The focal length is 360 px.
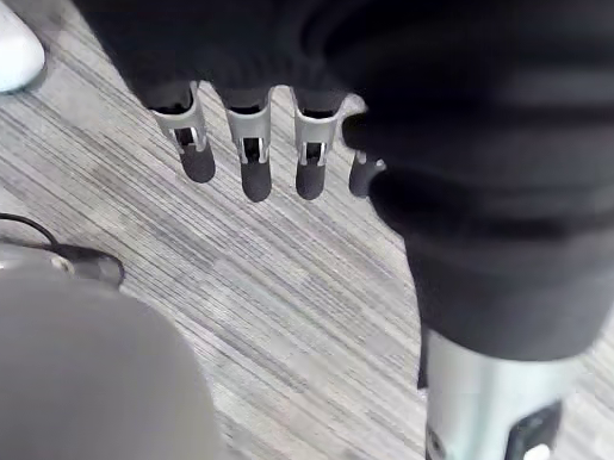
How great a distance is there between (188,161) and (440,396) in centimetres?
14.2

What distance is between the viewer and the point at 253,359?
570mm

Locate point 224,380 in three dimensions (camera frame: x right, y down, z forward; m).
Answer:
(-0.130, 0.238, 0.559)

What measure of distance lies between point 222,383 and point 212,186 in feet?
1.01

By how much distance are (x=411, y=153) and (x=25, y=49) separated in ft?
1.96

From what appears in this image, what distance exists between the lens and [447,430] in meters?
0.11

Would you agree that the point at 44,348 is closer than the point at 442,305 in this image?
No

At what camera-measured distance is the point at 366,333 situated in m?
0.62

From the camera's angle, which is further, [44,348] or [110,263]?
[110,263]

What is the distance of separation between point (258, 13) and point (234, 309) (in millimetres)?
534

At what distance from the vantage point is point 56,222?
0.50 meters

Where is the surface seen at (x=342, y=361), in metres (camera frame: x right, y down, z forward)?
(0.059, 0.224, 0.605)

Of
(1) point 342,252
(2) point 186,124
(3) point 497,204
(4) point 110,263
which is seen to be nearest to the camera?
(3) point 497,204

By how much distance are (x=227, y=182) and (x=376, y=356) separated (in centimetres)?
38.6

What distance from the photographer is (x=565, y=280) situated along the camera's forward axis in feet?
0.20

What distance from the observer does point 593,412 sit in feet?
2.42

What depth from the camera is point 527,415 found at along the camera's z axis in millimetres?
98

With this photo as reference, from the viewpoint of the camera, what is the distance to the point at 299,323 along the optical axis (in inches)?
23.16

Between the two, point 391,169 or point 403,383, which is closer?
point 391,169

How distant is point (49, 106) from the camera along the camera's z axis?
49.9cm

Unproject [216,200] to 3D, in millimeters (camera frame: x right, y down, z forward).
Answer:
(-142, -44, 556)

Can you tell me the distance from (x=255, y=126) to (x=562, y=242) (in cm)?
11.9

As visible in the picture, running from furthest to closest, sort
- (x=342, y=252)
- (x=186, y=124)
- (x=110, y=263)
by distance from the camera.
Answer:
(x=342, y=252) > (x=110, y=263) > (x=186, y=124)
